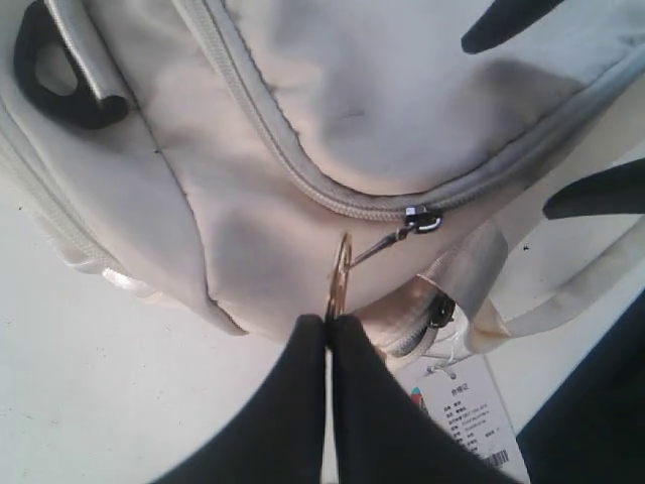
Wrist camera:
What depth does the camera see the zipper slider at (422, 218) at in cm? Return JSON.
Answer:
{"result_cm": 16.3}
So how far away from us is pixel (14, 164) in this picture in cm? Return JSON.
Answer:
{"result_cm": 15.7}
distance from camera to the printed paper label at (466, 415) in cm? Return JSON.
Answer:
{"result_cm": 31.1}
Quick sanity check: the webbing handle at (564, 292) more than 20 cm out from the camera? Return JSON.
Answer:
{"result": true}
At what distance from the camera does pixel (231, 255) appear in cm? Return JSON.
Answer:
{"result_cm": 15.7}
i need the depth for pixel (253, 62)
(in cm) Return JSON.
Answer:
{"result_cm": 16.0}
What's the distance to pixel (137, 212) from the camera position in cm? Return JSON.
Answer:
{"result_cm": 15.7}
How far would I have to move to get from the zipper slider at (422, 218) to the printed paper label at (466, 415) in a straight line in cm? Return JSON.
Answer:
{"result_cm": 20.0}
